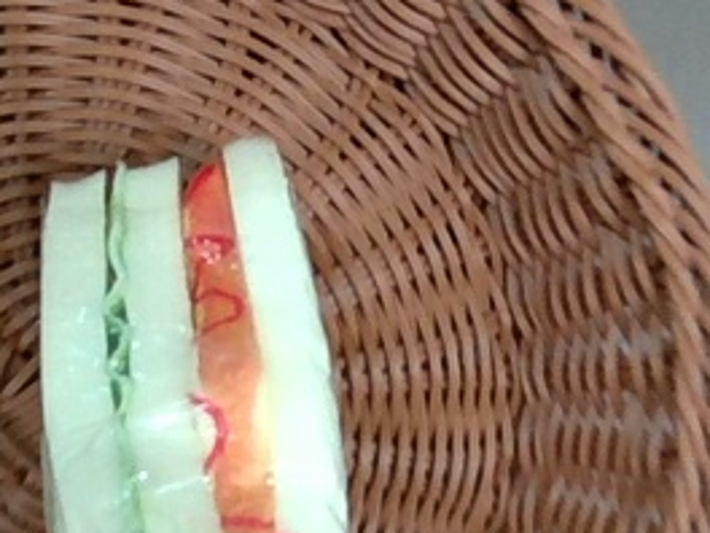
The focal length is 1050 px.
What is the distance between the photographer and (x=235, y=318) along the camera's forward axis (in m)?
0.179

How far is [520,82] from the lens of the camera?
0.751 feet

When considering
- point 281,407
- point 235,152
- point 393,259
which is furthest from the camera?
point 393,259

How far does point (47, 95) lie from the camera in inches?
9.60

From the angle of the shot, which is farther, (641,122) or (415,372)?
(415,372)

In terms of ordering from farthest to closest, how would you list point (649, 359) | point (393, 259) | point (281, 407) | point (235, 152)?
1. point (393, 259)
2. point (649, 359)
3. point (235, 152)
4. point (281, 407)

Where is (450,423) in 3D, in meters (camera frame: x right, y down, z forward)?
(0.024, 0.040, 0.260)

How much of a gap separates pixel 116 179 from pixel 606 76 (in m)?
0.101

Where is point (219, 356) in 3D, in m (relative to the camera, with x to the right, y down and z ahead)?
(-0.023, 0.015, 0.174)

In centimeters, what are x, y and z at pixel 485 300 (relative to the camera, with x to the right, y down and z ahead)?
(3.3, 0.9, 26.2)

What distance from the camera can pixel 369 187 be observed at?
0.254 m

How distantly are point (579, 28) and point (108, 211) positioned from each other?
10.1cm

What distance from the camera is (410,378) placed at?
10.08 inches

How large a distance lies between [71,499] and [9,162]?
106 mm

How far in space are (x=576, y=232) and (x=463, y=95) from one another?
41mm

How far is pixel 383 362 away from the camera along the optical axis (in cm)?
25.5

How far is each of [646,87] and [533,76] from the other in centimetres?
2.4

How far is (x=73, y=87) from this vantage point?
244mm

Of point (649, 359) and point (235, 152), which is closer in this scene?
point (235, 152)

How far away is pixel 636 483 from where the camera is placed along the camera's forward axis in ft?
0.766

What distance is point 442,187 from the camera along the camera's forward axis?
260 millimetres

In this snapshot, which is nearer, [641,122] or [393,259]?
[641,122]

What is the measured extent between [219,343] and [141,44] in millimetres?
98
